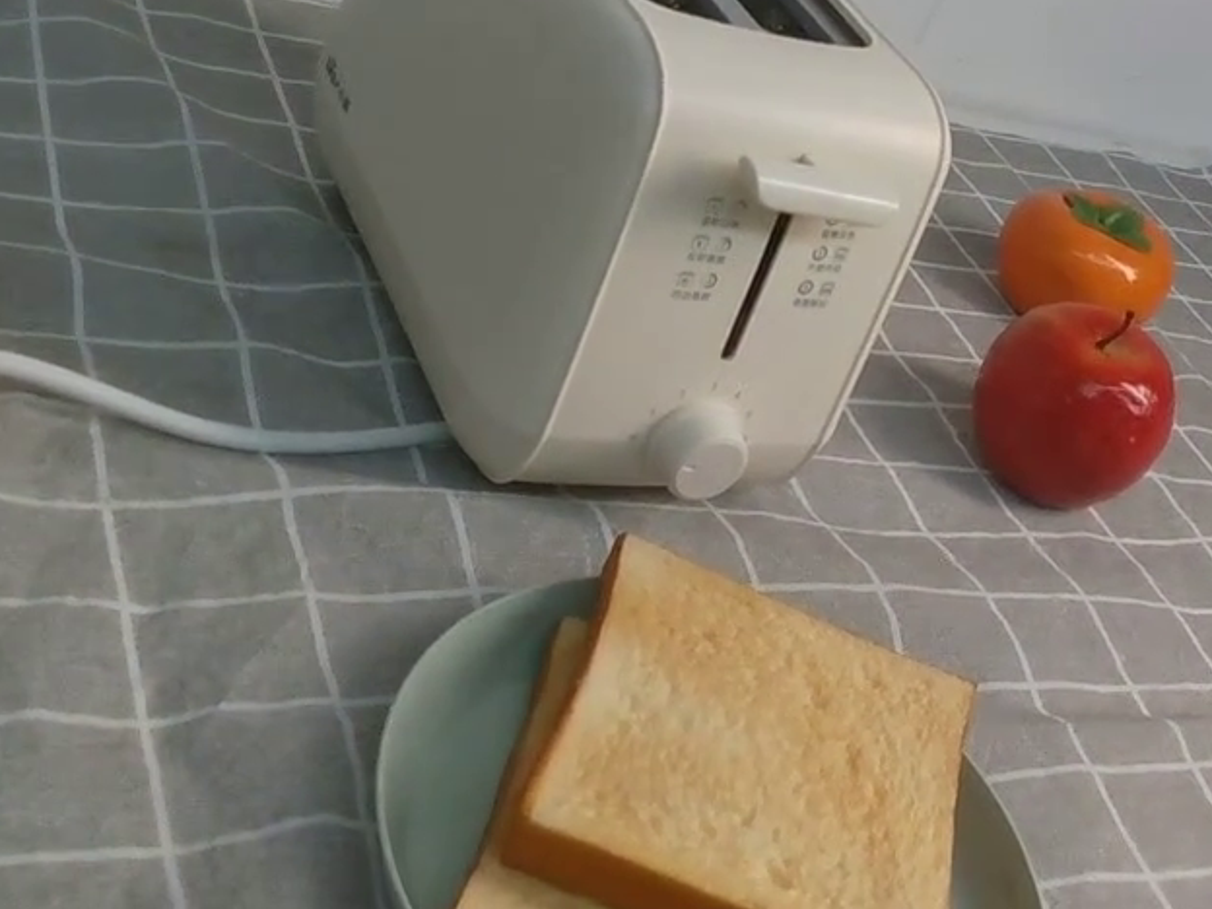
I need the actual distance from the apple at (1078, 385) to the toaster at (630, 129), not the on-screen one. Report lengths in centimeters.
A straight line from the apple at (1078, 385) to the toaster at (630, 129) would be 23.6 cm long.

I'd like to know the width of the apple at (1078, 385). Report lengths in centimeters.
The apple at (1078, 385) is roughly 7.5 cm across.

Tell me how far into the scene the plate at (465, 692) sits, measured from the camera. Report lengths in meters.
The estimated depth of the plate at (465, 692) from the camera is 0.440 m.

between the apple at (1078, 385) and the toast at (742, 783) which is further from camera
From the camera's viewpoint, the farther of the apple at (1078, 385) and the toast at (742, 783) is the apple.

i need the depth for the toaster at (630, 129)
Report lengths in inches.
The depth of the toaster at (630, 129) is 18.4 in.

